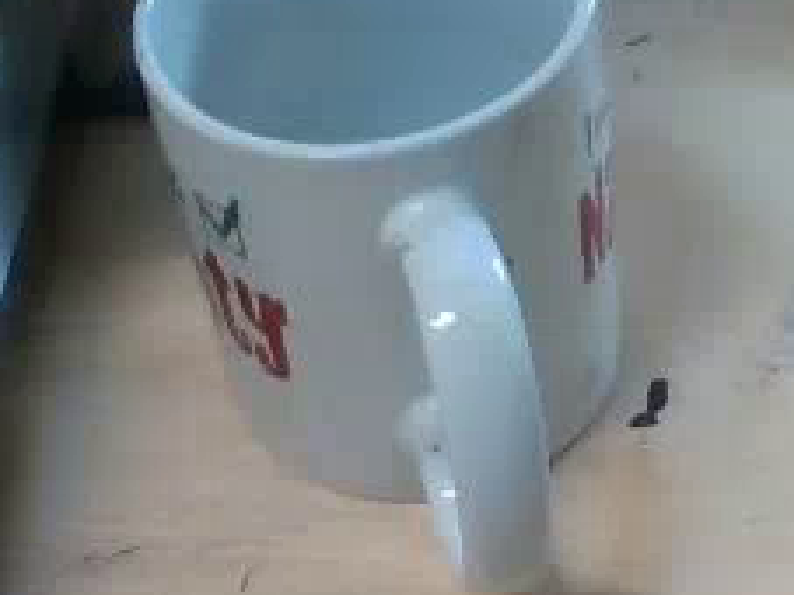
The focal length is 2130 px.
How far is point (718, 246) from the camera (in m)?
0.450
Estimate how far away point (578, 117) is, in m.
0.365
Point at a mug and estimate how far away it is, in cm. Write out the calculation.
Pixel: (341, 278)
Endpoints: (193, 255), (613, 207)
Apparent size = sqrt((613 - 193)^2 + (255 - 207)^2) = 423 px
True size: about 7.7 cm
Depth = focal length * true size / apparent size = 2130 * 7.7 / 423 = 38.8 cm
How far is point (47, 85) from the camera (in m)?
0.469
